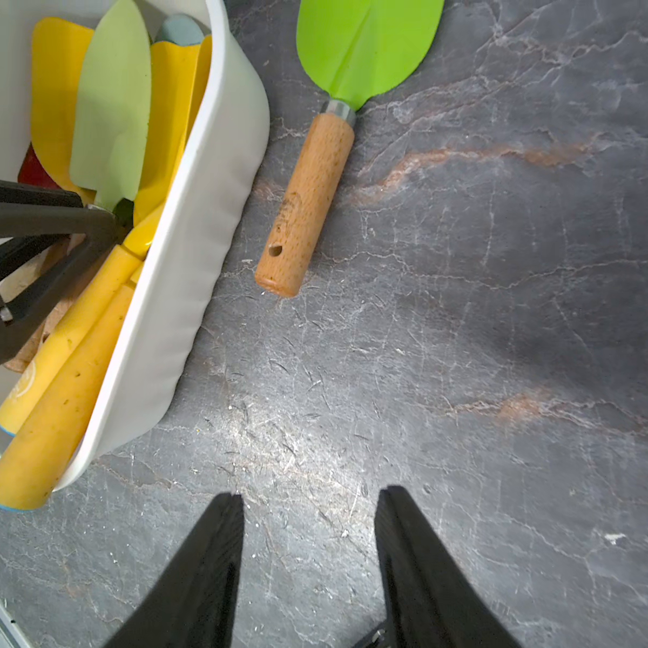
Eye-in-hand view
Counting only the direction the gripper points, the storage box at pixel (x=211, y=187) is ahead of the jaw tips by 109 mm.
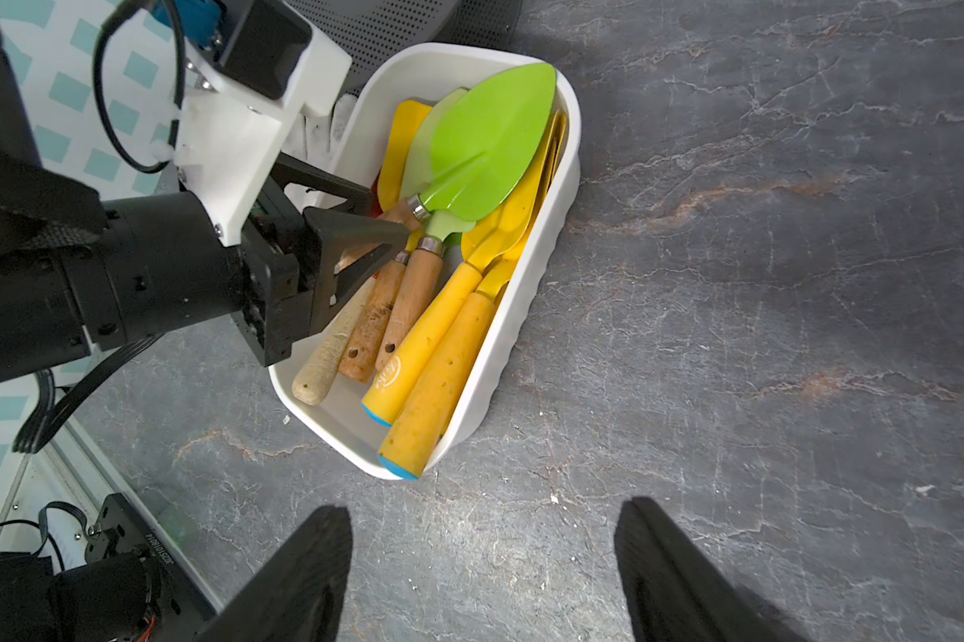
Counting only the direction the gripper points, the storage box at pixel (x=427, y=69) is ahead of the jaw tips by 260 mm.
